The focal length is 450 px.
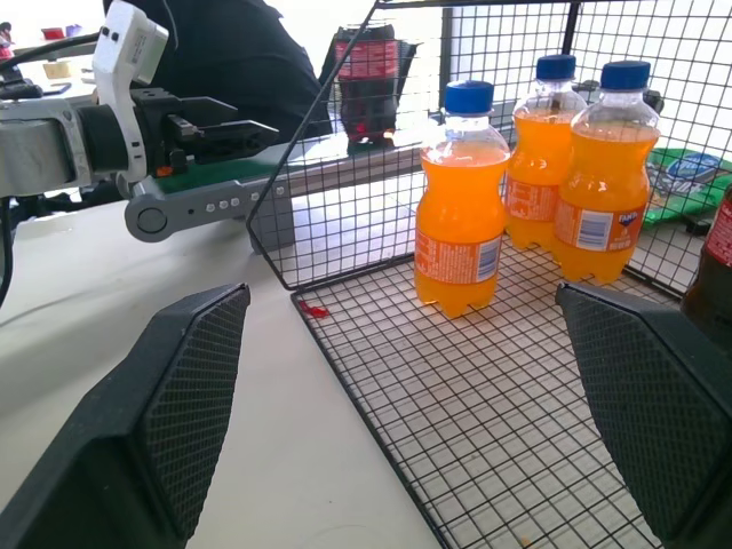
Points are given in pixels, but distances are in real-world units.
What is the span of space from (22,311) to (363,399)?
308 millimetres

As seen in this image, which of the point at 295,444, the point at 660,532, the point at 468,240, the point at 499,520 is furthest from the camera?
the point at 468,240

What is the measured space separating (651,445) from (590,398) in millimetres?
19

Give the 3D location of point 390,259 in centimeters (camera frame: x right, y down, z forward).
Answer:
(2.7, -1.2, 41.7)

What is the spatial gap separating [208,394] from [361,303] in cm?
29.5

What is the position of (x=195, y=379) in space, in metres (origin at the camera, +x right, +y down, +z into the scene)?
(-0.026, 0.017, 0.070)

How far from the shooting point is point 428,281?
33.5cm

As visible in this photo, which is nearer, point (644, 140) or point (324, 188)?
point (644, 140)

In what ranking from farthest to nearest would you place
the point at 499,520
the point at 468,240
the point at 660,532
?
the point at 468,240 → the point at 499,520 → the point at 660,532

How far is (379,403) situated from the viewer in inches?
10.95

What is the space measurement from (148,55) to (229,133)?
3.35 inches

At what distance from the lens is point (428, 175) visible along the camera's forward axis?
1.002ft

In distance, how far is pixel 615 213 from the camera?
331mm

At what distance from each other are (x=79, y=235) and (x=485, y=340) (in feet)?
1.492

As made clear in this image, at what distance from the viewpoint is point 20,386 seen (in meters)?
0.303

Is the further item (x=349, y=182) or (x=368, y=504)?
(x=349, y=182)

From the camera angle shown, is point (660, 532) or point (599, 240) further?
point (599, 240)

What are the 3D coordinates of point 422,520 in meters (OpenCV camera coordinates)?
(0.029, 0.120, 0.214)

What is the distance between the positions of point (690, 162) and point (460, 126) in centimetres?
41.8

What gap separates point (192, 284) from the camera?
406 mm

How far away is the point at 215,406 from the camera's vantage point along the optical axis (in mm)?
78

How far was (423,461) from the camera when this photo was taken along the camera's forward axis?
24.2 centimetres

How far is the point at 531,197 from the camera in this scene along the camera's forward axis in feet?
1.272
